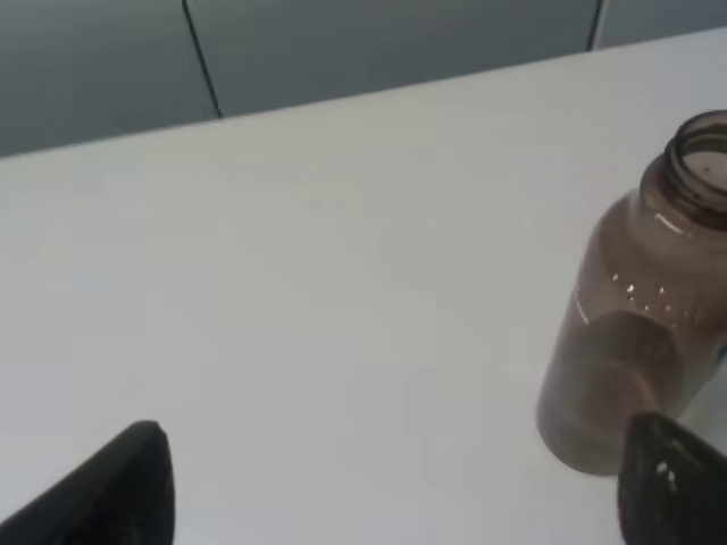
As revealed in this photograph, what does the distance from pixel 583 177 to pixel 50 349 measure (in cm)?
37.7

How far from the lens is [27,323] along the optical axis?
45.4 cm

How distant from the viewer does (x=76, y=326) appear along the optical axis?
0.449 m

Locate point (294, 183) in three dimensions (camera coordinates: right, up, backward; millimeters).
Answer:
(-50, 64, -515)

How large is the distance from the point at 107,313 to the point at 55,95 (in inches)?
10.60

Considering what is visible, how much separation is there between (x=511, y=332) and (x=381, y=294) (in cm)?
8.6

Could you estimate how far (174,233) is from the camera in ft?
1.618

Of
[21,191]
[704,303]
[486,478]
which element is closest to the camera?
[704,303]

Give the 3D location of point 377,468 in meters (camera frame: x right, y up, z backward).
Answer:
(0.008, -0.108, -0.376)

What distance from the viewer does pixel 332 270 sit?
0.462 metres

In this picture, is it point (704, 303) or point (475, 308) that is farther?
point (475, 308)

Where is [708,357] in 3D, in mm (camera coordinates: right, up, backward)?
(131, -33, -264)

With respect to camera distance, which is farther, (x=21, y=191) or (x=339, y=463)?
(x=21, y=191)

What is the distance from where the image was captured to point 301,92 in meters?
0.672

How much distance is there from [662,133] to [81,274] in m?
0.430

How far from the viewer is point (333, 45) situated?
0.637m

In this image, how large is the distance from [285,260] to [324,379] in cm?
9.7

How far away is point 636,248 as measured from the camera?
0.251 metres

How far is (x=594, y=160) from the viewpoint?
0.506 meters

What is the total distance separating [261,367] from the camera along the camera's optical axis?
16.53 inches

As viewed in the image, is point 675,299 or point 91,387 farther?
point 91,387

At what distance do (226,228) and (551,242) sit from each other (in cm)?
22.5

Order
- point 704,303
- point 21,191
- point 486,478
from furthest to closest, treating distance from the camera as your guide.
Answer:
1. point 21,191
2. point 486,478
3. point 704,303
